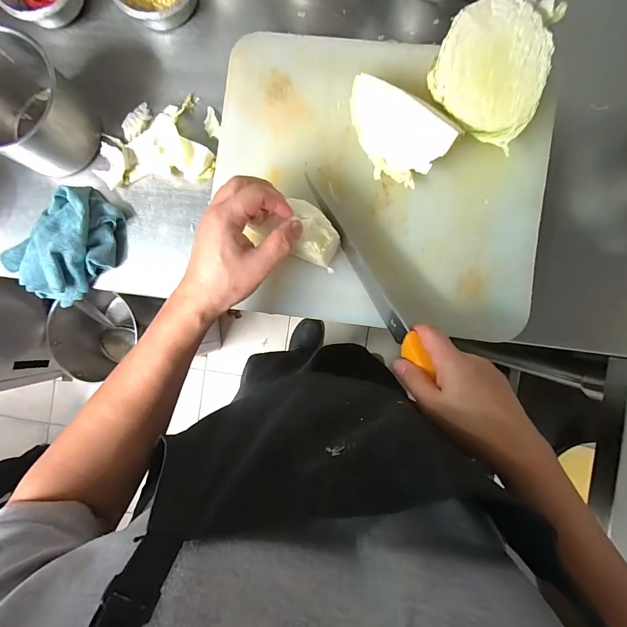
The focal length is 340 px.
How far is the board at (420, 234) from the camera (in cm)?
40.8
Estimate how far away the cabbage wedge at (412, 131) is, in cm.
37.7
